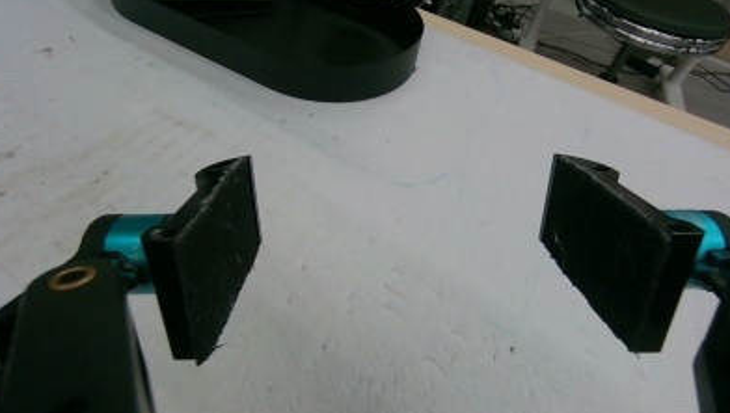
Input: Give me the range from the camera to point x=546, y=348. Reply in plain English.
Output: It's 190 mm away.
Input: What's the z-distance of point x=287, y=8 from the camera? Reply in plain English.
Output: 379 mm, roughly.
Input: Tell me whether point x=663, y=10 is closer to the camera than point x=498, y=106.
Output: No
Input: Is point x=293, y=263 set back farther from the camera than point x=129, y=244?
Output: Yes
